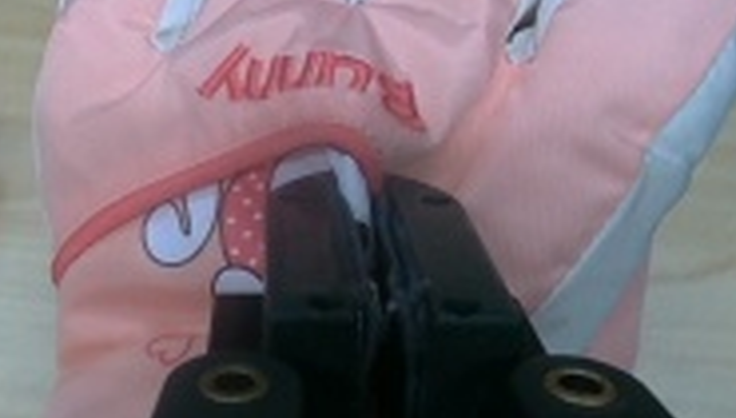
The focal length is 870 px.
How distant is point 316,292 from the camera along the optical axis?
0.269 feet

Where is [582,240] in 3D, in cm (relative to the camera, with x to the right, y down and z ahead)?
(3.1, 0.5, 13.0)

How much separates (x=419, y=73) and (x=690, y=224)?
146 mm

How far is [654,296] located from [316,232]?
0.550 feet

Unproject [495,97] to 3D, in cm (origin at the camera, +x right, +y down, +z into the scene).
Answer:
(1.9, -1.7, 13.6)

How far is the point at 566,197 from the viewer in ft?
0.425

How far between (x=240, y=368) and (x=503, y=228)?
0.218ft

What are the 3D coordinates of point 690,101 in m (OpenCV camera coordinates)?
(0.045, -0.015, 0.128)

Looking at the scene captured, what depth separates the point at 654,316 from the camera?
237 mm

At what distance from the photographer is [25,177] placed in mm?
243

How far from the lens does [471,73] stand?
0.441 feet

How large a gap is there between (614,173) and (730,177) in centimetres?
15.0

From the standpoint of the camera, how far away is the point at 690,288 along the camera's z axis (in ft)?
0.792

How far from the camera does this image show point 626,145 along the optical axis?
0.127 metres

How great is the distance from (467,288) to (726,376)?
17.0 centimetres

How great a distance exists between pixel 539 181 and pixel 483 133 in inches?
0.45

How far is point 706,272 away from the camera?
24.5 centimetres

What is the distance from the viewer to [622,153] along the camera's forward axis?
12.7 centimetres
